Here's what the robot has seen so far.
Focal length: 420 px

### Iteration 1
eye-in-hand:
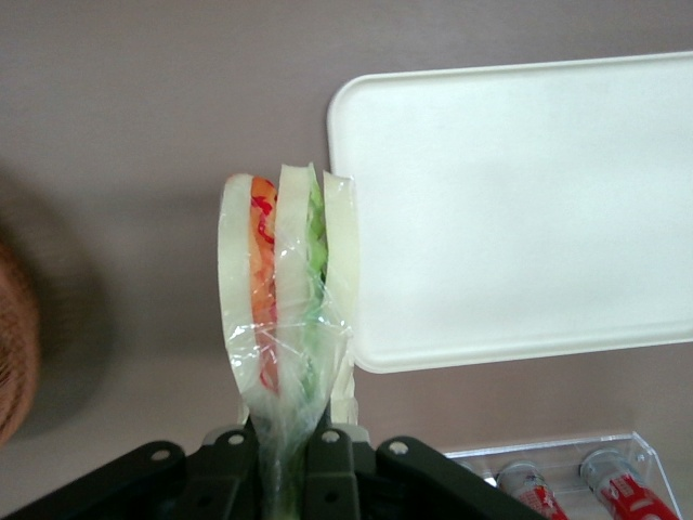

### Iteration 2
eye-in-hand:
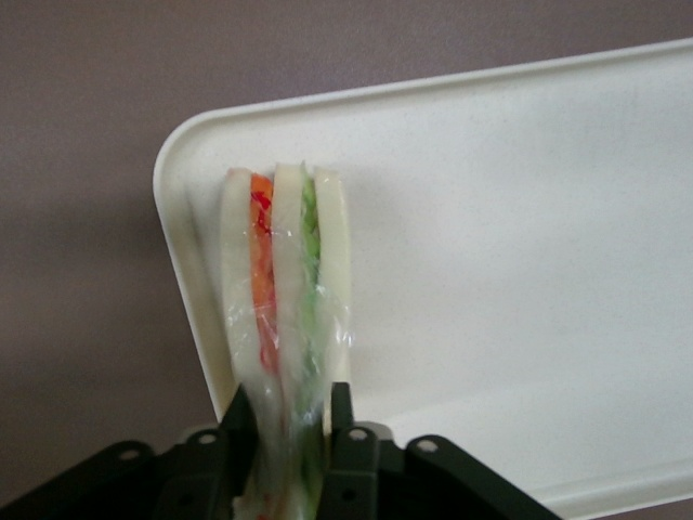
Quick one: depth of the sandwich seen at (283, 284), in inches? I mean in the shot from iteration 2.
approximately 5.8 inches
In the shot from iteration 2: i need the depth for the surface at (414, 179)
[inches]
approximately 8.1 inches
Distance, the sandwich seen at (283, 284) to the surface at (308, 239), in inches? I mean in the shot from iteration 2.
approximately 0.8 inches
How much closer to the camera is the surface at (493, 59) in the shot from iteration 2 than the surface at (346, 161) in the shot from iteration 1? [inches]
6.1 inches
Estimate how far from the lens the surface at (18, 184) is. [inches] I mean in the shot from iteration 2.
approximately 7.4 inches
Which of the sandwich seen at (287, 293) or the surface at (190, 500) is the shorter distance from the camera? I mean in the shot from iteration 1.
the surface at (190, 500)
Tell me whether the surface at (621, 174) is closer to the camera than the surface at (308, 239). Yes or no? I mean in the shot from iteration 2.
no
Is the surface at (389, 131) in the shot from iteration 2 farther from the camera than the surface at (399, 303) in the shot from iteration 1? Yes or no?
no
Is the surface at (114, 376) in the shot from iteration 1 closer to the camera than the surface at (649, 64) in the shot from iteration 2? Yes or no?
no
